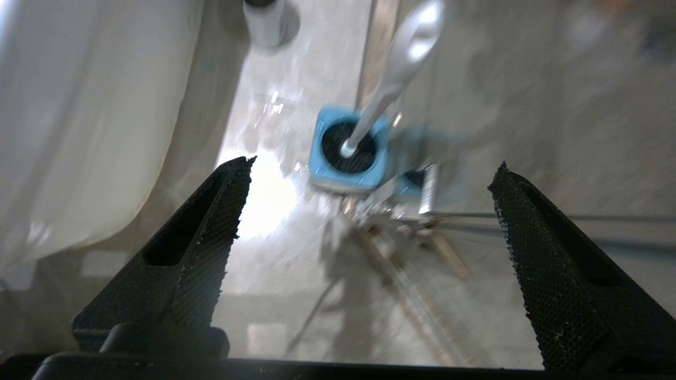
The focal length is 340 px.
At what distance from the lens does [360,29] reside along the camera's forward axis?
2.103 ft

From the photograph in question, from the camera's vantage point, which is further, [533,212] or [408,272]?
[408,272]

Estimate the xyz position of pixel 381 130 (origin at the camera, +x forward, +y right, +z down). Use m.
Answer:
(0.460, 0.058, -0.081)

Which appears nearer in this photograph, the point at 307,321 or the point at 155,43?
the point at 155,43

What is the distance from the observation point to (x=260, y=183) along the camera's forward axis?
600mm

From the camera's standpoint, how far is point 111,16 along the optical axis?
36.2cm

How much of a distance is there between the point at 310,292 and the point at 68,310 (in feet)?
1.29

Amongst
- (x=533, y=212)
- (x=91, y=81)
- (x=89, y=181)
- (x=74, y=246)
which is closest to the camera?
(x=533, y=212)

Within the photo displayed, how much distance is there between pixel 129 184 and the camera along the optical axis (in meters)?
0.50

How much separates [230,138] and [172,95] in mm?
111

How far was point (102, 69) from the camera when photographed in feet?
1.22

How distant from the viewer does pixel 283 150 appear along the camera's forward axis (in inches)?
23.94

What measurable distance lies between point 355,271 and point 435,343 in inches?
7.29

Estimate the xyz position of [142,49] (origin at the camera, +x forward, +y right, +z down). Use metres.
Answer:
(0.446, -0.257, -0.185)

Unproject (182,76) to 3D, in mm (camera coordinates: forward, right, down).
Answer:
(568, -260, -189)

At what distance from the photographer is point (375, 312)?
599mm

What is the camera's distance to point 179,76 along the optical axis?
55.9 centimetres

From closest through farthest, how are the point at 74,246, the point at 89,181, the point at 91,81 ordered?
the point at 91,81 → the point at 89,181 → the point at 74,246

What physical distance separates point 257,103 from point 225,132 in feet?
0.25

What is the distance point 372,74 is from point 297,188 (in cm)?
23.9

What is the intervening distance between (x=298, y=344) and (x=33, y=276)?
1.456 feet

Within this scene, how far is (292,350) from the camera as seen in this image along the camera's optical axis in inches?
22.60
